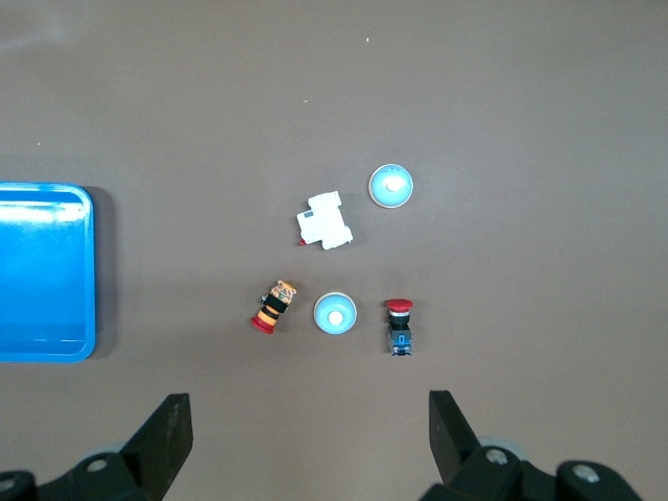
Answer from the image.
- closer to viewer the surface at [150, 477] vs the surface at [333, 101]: The surface at [150, 477]
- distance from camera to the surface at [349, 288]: 24.3 in
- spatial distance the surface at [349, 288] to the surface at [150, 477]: 19.9 in
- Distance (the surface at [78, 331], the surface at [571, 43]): 33.8 in
